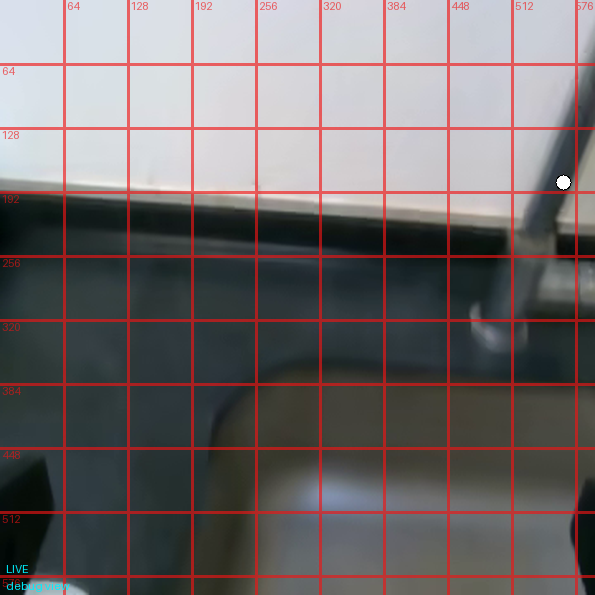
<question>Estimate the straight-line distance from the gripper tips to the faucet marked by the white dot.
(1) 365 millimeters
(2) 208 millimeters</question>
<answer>(1) 365 millimeters</answer>
